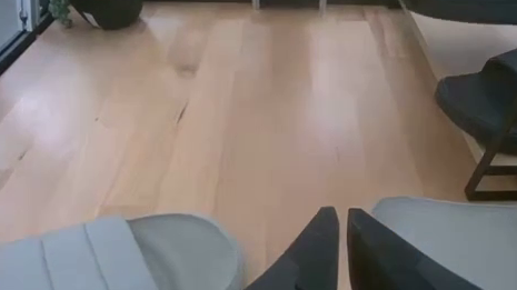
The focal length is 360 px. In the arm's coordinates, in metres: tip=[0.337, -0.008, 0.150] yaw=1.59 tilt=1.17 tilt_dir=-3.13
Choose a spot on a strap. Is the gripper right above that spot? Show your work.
Strap: pixel (59, 267)
Spot straight below the gripper: below the image
Error right in the image ≈ -0.148 m
Error up in the image ≈ 0.042 m
Image right, in the arm's axes = (cos(yaw), sin(yaw)) = (cos(1.59), sin(1.59)) = (-0.019, 1.000)
Image up, in the arm's axes = (-sin(yaw), cos(yaw)) = (-1.000, -0.019)
Move = error right * image right + error up * image up = -0.148 * (-0.019, 1.000) + 0.042 * (-1.000, -0.019) = (-0.039, -0.149) m
Goal = tip + move = (0.337, -0.008) + (-0.039, -0.149) = (0.298, -0.157) m
Distance to move = sqrt((-0.039)^2 + (-0.149)^2) = 0.154 m
Lined up (within 0.02 m)? 0.154 >= 0.02, so no
